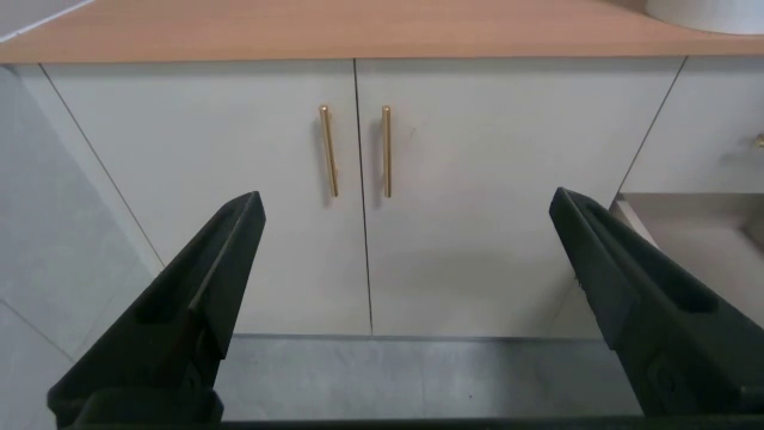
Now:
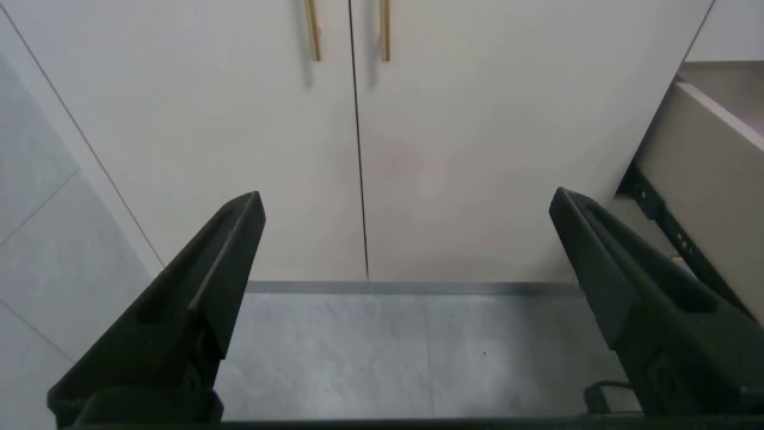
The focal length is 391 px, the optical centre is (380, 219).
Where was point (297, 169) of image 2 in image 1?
[316, 258]
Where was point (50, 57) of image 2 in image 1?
[127, 187]
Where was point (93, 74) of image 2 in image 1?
[159, 197]
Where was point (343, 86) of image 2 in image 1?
[354, 206]
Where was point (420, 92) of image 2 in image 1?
[415, 210]
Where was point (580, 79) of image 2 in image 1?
[541, 202]
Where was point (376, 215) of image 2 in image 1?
[379, 289]
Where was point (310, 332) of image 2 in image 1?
[322, 375]
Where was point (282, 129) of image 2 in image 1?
[304, 232]
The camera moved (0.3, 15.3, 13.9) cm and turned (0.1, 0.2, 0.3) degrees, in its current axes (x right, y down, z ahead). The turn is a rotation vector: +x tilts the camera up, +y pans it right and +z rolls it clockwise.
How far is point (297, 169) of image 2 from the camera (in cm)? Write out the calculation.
In image 1: (316, 258)
Lens distortion: small
Corrected for the turn = (316, 258) rotated by (-0.1, -0.2, -0.3) degrees = (315, 259)
Parallax in y = 259 - 169 = 90 px
Pixels from centre = 259 - 219 = 40 px
Depth = (focal length * move down - pixels from centre * move ahead) / parallax = (391 * 15.3 - 40 * 13.9) / 90 = (5982.3 - 556) / 90 = 5426.3 / 90 = 60.3 cm
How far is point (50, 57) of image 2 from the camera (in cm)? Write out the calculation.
In image 1: (127, 187)
Lens distortion: small
Corrected for the turn = (127, 187) rotated by (-0.1, -0.2, -0.3) degrees = (125, 189)
Parallax in y = 189 - 57 = 132 px
Pixels from centre = 189 - 219 = -30 px
Depth = (focal length * move down - pixels from centre * move ahead) / parallax = (391 * 15.3 - (-30) * 13.9) / 132 = (5982.3 - (-417)) / 132 = 6399.3 / 132 = 48.5 cm
